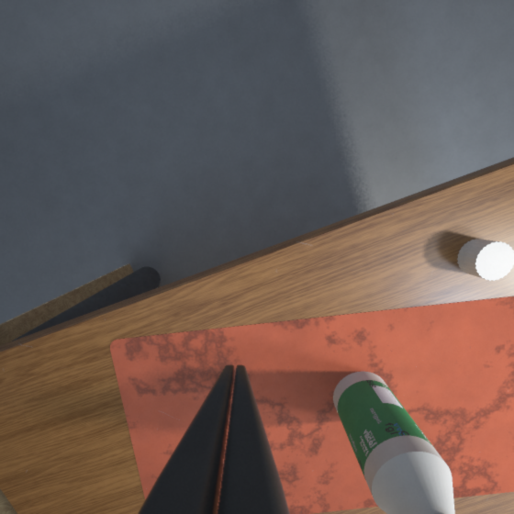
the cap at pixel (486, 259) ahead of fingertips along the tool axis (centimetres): 13.0
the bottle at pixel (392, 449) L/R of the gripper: right
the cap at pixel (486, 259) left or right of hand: right
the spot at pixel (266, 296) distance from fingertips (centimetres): 14.9
